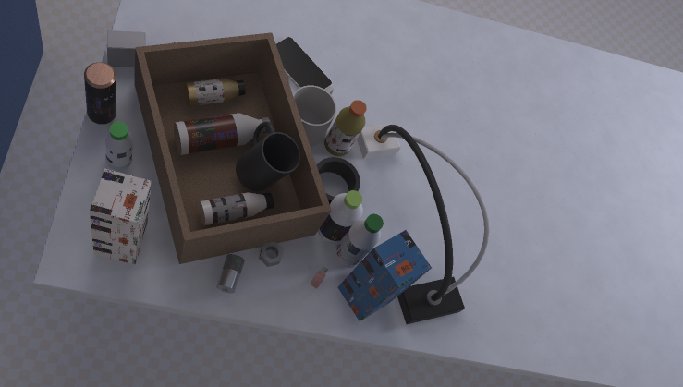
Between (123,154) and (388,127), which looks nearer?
(123,154)

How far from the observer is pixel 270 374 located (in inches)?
71.77

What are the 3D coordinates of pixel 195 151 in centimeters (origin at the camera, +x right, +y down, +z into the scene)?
(-27.2, -7.7, 132.2)

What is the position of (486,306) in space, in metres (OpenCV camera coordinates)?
(0.281, 0.219, 1.391)

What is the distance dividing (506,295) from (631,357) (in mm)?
283

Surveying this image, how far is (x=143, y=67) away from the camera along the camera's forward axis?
1.263 metres

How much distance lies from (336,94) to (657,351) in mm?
835

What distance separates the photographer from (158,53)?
129.3 centimetres

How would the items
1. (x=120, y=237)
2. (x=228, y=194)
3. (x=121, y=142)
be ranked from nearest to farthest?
(x=120, y=237)
(x=121, y=142)
(x=228, y=194)

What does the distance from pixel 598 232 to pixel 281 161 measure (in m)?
0.705

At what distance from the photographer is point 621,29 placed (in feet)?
8.902

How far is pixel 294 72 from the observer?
1.483 metres

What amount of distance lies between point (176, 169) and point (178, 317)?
0.619m

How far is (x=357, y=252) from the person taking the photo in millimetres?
1272

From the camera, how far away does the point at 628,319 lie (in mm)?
1468

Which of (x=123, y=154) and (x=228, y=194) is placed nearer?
(x=123, y=154)

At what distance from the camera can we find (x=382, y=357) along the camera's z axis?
192.3 cm

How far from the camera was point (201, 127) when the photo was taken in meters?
1.308

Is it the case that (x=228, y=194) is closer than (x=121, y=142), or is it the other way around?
(x=121, y=142)

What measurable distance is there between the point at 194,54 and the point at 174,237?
1.146 feet

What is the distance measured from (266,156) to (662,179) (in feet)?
3.025

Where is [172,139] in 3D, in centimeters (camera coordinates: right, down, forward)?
(-32.2, -10.2, 135.0)

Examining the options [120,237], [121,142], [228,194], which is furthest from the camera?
[228,194]
